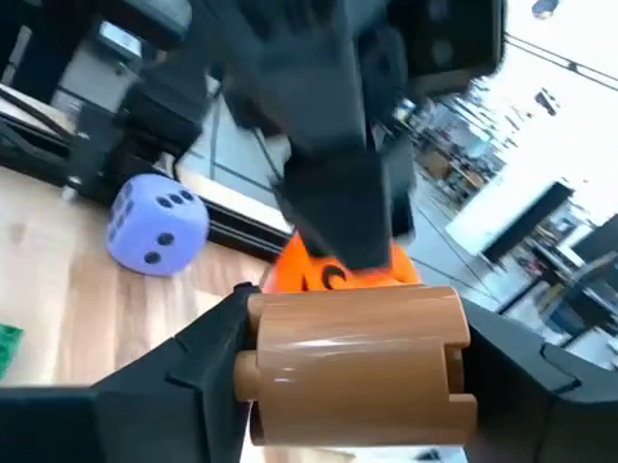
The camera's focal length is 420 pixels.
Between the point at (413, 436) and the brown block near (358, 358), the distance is 19mm.
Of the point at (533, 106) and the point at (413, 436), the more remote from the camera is the point at (533, 106).
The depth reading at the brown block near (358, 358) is 77mm.
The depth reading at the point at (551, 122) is 4430mm.
